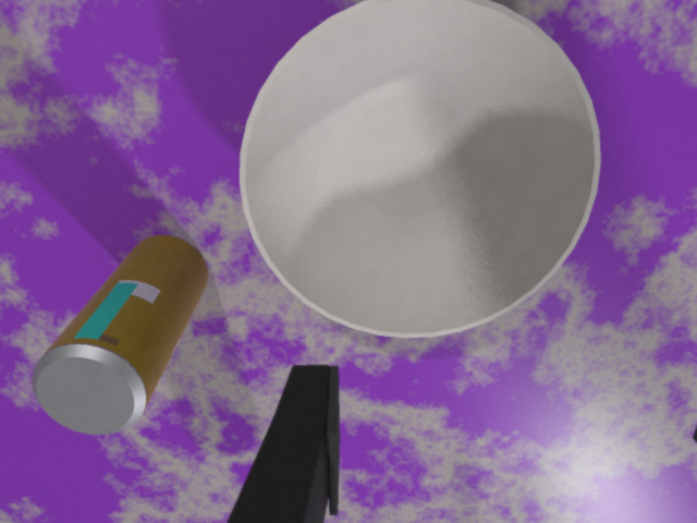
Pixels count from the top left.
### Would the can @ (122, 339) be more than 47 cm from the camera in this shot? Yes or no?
No

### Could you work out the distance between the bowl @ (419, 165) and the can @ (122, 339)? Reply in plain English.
roughly 19.5 cm

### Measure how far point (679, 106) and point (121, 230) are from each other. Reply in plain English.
Around 35.2 cm, point to point.

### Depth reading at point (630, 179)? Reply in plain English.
Maybe 35.4 cm.

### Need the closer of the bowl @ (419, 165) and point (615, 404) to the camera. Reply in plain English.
Closer: the bowl @ (419, 165)

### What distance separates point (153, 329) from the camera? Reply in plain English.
Its depth is about 29.0 cm.

